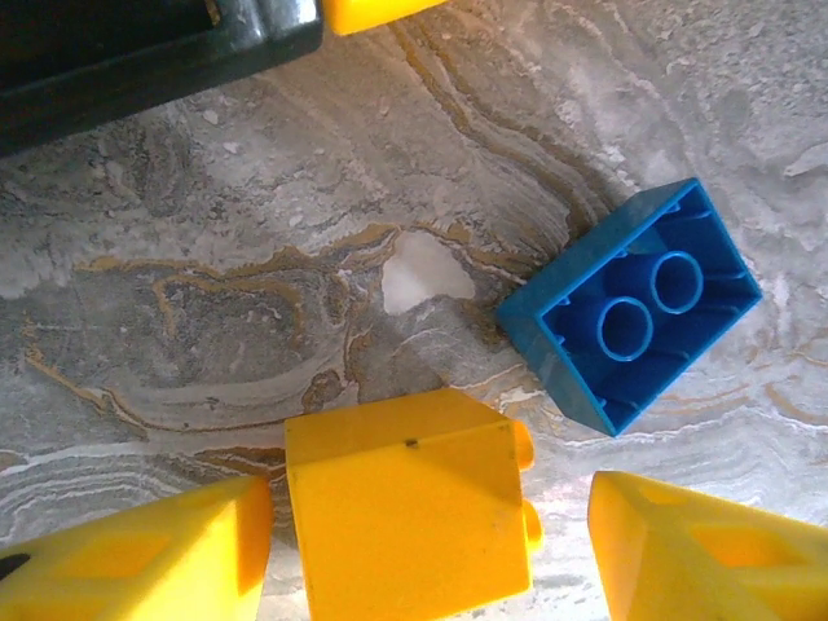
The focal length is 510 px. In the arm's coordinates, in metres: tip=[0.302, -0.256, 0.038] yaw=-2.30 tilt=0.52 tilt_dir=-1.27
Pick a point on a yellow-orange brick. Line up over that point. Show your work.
Yellow-orange brick: pixel (408, 511)
Going straight down, the gripper lands at: (427, 502)
Offset right in the image ≈ -0.006 m
Offset up in the image ≈ 0.002 m
Image right, in the arm's axes = (cos(yaw), sin(yaw)) = (cos(-2.30), sin(-2.30)) = (-0.666, -0.746)
Image up, in the arm's axes = (-sin(yaw), cos(yaw)) = (0.746, -0.666)
Move = offset right * image right + offset up * image up = -0.006 * (-0.666, -0.746) + 0.002 * (0.746, -0.666) = (0.005, 0.003) m
Goal = tip + move = (0.302, -0.256) + (0.005, 0.003) = (0.307, -0.253) m
Distance to move = sqrt(0.005^2 + 0.003^2) = 0.006 m
Already lined up (within 0.02 m)? 0.006 < 0.02, so yes
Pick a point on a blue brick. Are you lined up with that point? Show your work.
Blue brick: pixel (634, 304)
Going straight down, the gripper lands at: (427, 502)
Offset right in the image ≈ 0.045 m
Offset up in the image ≈ 0.036 m
Image right, in the arm's axes = (cos(yaw), sin(yaw)) = (cos(-2.30), sin(-2.30)) = (-0.666, -0.746)
Image up, in the arm's axes = (-sin(yaw), cos(yaw)) = (0.746, -0.666)
Move = offset right * image right + offset up * image up = 0.045 * (-0.666, -0.746) + 0.036 * (0.746, -0.666) = (-0.003, -0.058) m
Goal = tip + move = (0.302, -0.256) + (-0.003, -0.058) = (0.299, -0.314) m
Distance to move = sqrt((-0.003)^2 + (-0.058)^2) = 0.058 m
Lined up (within 0.02 m)? 0.058 >= 0.02, so no
